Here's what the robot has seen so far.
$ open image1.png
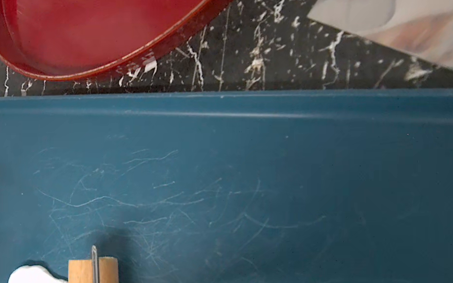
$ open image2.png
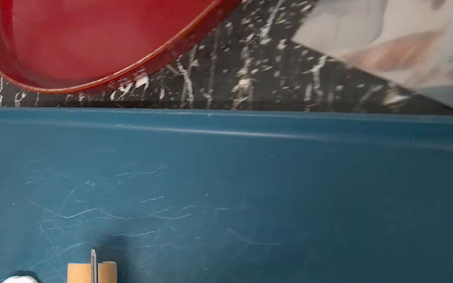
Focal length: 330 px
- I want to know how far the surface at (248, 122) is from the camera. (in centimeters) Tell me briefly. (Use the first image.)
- 18.4 centimetres or so.
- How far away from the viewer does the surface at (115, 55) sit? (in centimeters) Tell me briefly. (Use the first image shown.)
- About 21.7 centimetres from the camera.
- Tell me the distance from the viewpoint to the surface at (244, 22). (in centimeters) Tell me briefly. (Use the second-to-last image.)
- Approximately 20.1 centimetres.
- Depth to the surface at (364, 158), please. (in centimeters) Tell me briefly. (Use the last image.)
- Around 17.0 centimetres.
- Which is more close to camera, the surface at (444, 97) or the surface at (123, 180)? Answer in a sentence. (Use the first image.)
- The surface at (444, 97) is closest.
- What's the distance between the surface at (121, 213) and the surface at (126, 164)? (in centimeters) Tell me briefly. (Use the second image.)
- Best guess: 2.8 centimetres.
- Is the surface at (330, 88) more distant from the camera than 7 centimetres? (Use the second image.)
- Yes
